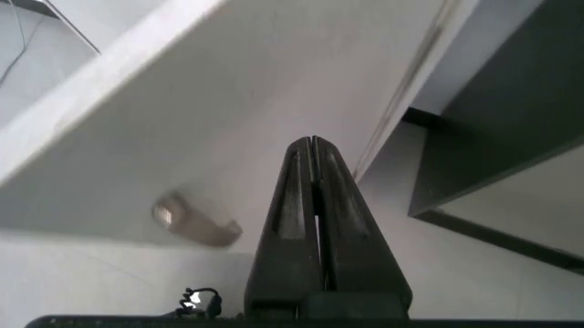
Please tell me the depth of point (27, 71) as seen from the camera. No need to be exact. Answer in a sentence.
Point (27, 71) appears at a camera distance of 88 cm.
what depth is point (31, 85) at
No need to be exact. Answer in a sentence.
Along the camera's viewing axis, point (31, 85) is 94 cm out.
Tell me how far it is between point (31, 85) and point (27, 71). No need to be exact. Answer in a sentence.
The distance of point (31, 85) from point (27, 71) is about 8 cm.
